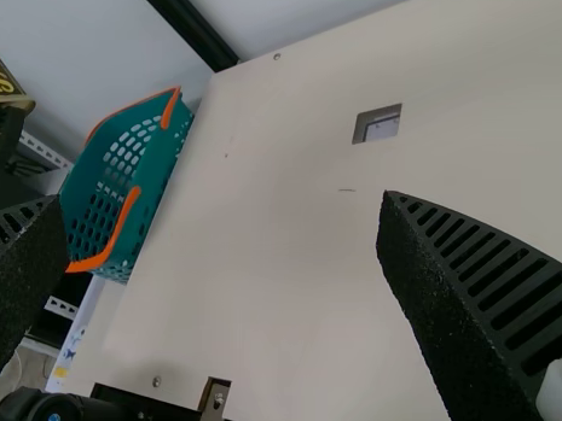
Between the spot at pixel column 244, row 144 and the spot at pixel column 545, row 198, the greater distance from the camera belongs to the spot at pixel column 244, row 144.
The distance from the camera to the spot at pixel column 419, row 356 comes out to 0.432m.
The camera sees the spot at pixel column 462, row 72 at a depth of 0.571m.
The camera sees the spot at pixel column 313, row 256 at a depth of 0.561m.
